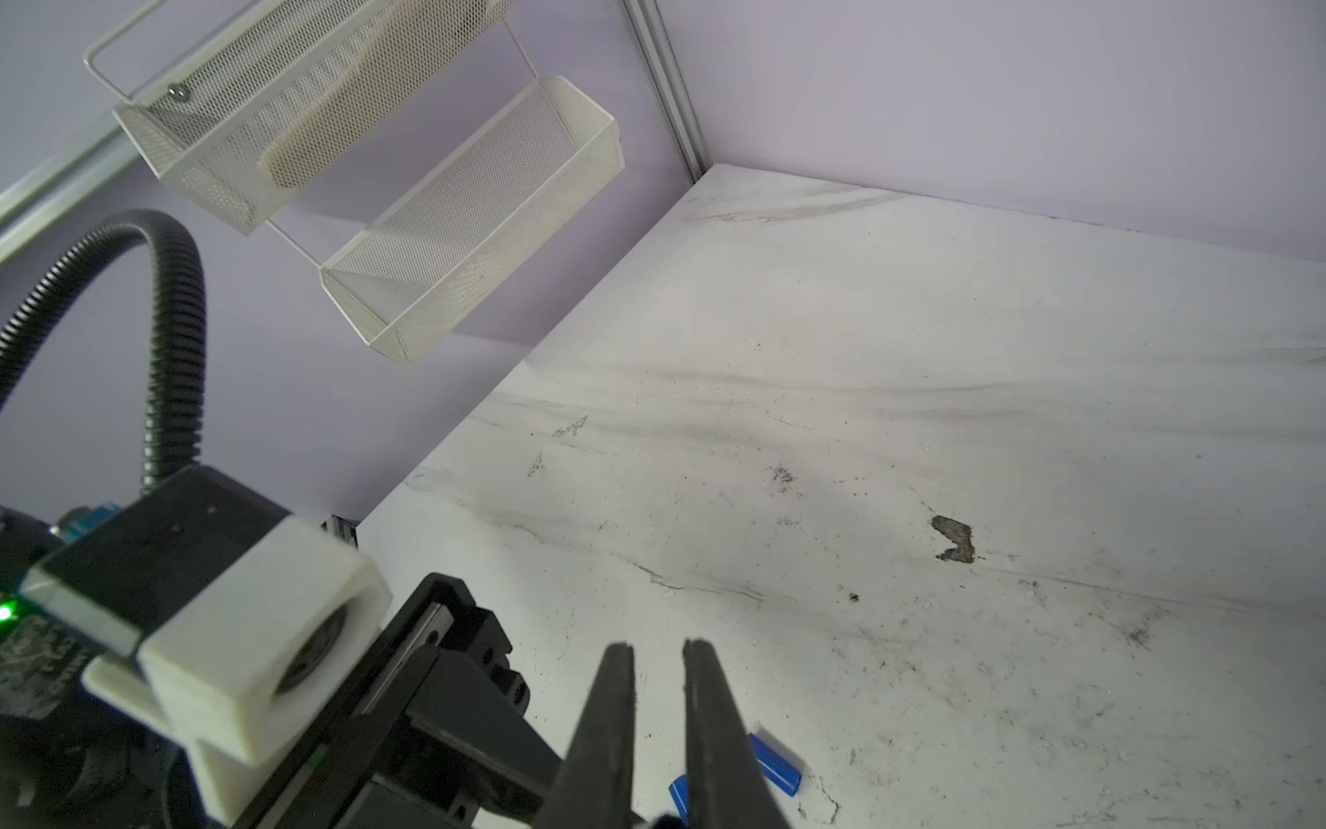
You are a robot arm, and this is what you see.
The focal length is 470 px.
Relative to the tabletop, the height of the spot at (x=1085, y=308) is 0 centimetres.
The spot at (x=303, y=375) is 16 centimetres above the tabletop.
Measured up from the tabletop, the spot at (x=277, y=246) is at 26 centimetres.
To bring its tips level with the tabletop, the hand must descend 25 centimetres.
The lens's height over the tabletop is 34 centimetres.
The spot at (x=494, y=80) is 25 centimetres above the tabletop.
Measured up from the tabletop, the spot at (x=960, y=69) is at 11 centimetres.
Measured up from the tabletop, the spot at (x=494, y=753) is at 22 centimetres.
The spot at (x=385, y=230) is 21 centimetres above the tabletop.
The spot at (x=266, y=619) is 30 centimetres above the tabletop.
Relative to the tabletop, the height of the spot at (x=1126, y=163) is 5 centimetres.
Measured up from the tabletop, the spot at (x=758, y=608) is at 0 centimetres.
